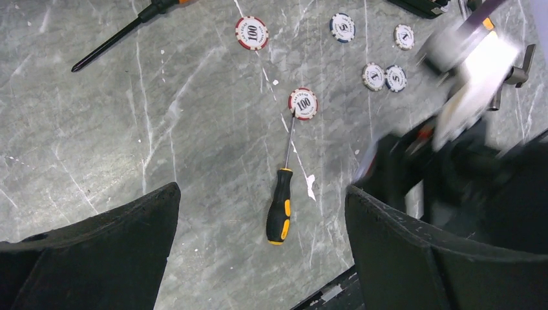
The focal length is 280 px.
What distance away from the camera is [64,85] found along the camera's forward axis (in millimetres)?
255

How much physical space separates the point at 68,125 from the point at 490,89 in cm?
34.4

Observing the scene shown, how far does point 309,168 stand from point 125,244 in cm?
27.1

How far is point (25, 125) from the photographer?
9.56 inches

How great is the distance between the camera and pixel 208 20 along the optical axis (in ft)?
1.010

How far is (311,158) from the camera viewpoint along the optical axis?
348 mm

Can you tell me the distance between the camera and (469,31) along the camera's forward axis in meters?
0.188

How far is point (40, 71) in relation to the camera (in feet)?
0.816

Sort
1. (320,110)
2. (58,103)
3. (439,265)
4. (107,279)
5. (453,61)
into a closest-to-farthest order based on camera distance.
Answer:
(439,265) < (107,279) < (453,61) < (58,103) < (320,110)

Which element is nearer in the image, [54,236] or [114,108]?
[54,236]

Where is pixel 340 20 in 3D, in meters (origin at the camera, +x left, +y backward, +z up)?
(-0.091, -0.372, 0.183)

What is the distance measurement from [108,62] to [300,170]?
0.768 feet

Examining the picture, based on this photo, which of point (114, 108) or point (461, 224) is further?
point (114, 108)

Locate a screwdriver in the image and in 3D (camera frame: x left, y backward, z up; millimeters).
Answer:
(280, 213), at (-7, -304, -62)

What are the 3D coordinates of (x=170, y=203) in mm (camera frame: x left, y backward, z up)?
(49, -134, -22)

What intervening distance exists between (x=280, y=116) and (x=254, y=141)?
45mm

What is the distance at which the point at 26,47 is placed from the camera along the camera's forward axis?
246mm

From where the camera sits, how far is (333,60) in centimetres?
36.8
